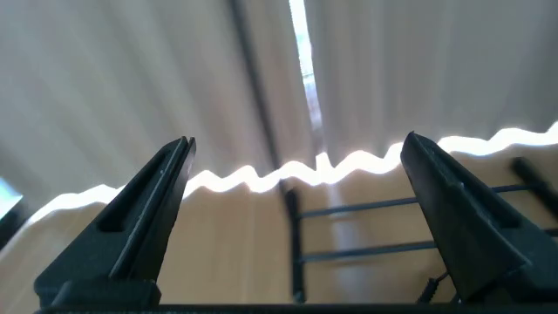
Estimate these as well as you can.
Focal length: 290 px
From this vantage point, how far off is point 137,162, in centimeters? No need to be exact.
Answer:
114 centimeters.
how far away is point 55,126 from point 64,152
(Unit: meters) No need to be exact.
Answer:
0.14 meters.
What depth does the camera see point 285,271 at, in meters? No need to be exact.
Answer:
0.86 meters.
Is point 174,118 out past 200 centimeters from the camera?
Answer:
No.
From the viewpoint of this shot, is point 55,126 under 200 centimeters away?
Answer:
Yes.
